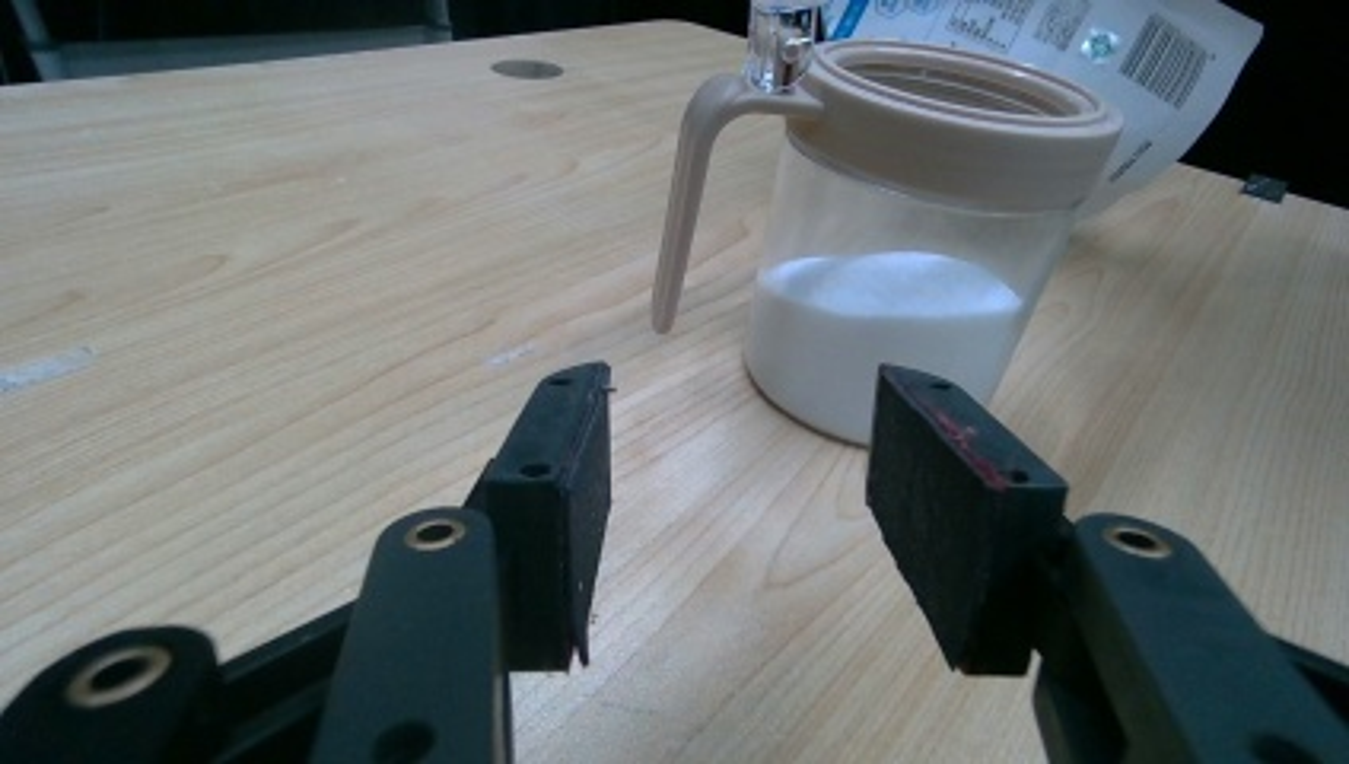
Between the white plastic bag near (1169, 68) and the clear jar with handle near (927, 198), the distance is 0.204m.
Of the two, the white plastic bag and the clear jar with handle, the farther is the white plastic bag.
